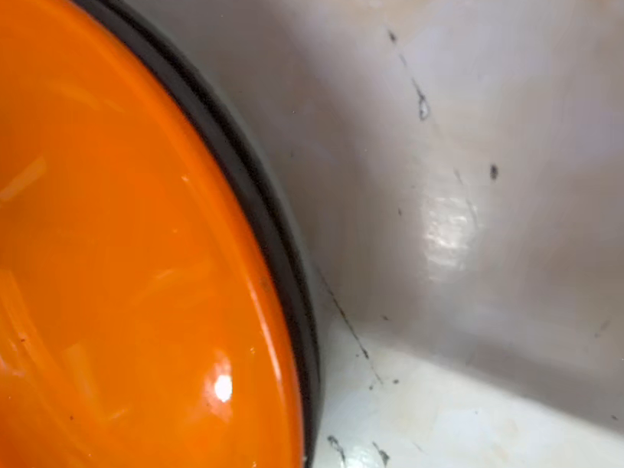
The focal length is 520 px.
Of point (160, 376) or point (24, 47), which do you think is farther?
point (160, 376)

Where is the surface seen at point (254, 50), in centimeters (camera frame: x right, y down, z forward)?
(-1.1, -3.8, 12.0)

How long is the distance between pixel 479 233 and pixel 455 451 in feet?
0.186

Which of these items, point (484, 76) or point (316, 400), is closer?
point (484, 76)

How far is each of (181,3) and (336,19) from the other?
0.040m

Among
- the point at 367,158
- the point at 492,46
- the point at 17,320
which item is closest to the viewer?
the point at 492,46

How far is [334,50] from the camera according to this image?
10.9 cm

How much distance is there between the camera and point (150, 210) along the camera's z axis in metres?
0.136

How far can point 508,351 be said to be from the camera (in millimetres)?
109

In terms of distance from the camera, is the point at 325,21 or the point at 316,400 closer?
the point at 325,21

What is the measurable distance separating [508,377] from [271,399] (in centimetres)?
5.4

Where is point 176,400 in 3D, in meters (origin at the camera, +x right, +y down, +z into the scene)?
(-0.035, 0.043, 0.152)

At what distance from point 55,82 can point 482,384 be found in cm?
11.8

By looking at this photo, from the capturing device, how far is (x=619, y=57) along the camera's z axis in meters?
0.081

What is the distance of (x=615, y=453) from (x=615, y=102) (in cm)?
7.2

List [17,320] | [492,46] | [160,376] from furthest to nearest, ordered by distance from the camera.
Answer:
[17,320] → [160,376] → [492,46]

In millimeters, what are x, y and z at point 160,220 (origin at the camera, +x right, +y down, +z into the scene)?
(-35, -3, 136)

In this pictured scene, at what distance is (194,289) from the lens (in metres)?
0.136

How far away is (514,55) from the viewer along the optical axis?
0.090 metres

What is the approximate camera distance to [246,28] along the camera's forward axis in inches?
4.68

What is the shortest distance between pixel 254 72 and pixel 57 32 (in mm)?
39

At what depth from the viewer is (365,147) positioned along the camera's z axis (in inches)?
4.43

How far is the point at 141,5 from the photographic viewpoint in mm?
133
